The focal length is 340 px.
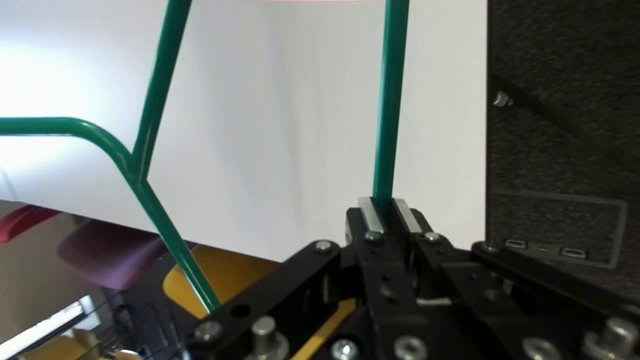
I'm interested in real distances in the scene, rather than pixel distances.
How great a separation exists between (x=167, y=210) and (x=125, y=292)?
2.76 metres

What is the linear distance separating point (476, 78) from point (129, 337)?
366.8 cm

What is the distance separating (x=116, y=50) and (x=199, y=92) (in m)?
0.21

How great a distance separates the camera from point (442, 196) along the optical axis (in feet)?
1.26

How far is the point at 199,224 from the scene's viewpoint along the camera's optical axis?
66.0 centimetres

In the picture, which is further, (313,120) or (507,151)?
(507,151)

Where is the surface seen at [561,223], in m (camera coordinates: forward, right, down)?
(1.001, 0.721, 0.128)

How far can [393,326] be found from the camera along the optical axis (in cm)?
7.8

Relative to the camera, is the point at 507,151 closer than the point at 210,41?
No

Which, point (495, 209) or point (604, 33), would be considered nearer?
point (604, 33)

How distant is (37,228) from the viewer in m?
2.73

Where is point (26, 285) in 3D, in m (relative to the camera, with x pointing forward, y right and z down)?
(2.718, -2.290, 0.840)

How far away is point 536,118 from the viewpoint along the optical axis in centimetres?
94.6

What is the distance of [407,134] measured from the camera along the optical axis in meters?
0.38

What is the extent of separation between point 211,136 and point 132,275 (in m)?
0.61

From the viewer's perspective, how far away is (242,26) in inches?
17.54

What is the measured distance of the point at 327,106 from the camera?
42.2cm
